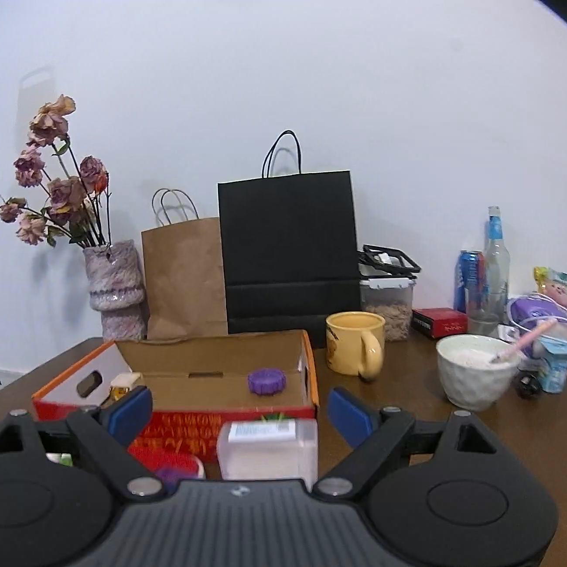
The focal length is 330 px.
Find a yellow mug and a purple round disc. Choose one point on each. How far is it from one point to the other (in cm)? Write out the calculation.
Yellow mug: pixel (356, 349), depth ≈ 45.4 cm
Purple round disc: pixel (266, 383), depth ≈ 44.1 cm
Difference in the image plane ≈ 14.2 cm
Depth difference = 45.4 - 44.1 = 1.3 cm
Distance = √(difference in the image plane² + depth difference²) = √(14.2² + 1.3²) = 14.3 cm
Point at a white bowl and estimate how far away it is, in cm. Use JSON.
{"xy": [476, 375], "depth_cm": 29.2}
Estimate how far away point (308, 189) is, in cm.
53.9
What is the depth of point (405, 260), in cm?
58.3
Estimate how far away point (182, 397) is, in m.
0.464
